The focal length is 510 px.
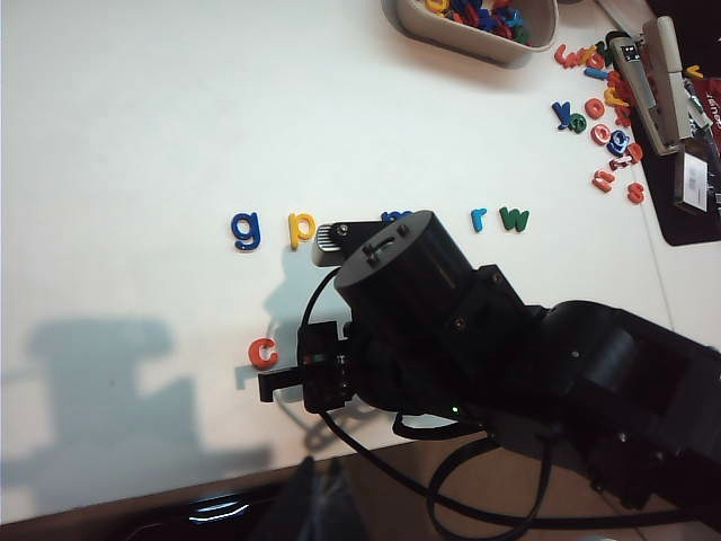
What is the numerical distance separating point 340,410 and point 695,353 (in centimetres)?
29.6

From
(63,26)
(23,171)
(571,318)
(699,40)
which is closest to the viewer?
(571,318)

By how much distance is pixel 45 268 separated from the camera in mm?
384

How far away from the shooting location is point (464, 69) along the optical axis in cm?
56.5

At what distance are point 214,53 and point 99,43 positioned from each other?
9.4cm

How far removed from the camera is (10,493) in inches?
13.59

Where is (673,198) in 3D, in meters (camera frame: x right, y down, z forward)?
(0.368, -0.089, 0.624)

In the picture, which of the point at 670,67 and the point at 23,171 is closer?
the point at 23,171

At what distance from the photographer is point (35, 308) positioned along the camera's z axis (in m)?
0.376

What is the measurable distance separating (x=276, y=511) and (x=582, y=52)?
26.88 inches

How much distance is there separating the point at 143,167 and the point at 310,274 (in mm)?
163

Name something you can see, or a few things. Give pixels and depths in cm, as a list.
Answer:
- stapler (665,91): 60.8 cm

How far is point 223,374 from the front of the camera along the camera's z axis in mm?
408

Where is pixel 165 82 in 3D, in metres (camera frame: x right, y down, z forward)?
(-0.179, -0.165, 0.449)

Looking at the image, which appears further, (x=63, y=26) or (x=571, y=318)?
(x=63, y=26)

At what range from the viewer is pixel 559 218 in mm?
562

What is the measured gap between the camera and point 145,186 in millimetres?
422

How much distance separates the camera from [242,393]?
410 mm
